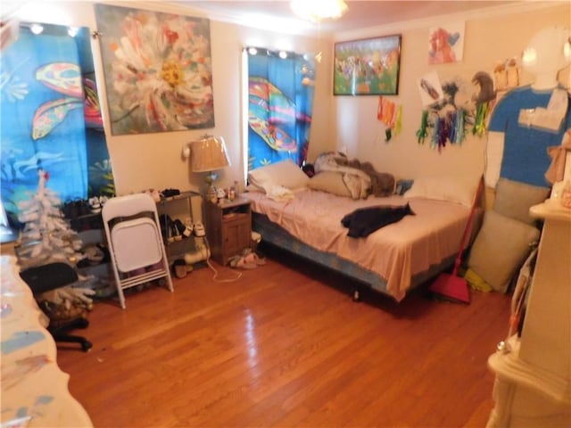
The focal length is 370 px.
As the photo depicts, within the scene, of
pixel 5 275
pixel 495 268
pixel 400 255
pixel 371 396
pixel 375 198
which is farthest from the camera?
pixel 375 198

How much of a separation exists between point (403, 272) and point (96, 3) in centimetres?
296

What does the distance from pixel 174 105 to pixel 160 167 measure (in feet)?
1.84

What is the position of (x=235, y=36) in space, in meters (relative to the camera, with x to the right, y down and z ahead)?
(-0.48, -1.70, 3.53)

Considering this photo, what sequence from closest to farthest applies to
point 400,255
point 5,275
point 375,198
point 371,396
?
point 5,275 → point 371,396 → point 400,255 → point 375,198

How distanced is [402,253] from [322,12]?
5.21 ft

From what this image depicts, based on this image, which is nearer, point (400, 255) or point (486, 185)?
point (400, 255)

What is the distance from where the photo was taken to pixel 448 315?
8.99 ft

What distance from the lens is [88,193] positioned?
2877 mm

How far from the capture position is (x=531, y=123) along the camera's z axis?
296cm

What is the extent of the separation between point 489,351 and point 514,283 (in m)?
0.95

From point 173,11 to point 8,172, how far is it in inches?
70.9

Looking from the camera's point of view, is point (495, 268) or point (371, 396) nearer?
point (371, 396)

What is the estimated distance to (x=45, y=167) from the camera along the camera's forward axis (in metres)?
2.65

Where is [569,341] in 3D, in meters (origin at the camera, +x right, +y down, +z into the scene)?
(0.62, 0.28, 0.80)

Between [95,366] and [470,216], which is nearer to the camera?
[95,366]

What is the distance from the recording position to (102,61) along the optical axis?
9.31 feet

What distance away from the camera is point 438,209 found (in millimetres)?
3182

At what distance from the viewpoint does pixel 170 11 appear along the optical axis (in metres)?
3.08

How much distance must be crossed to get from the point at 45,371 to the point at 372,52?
13.0 ft

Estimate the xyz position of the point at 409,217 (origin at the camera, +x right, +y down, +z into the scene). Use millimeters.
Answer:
(1011, 25, 3002)

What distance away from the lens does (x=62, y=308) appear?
2531 millimetres

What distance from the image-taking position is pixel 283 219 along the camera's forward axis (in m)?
3.34
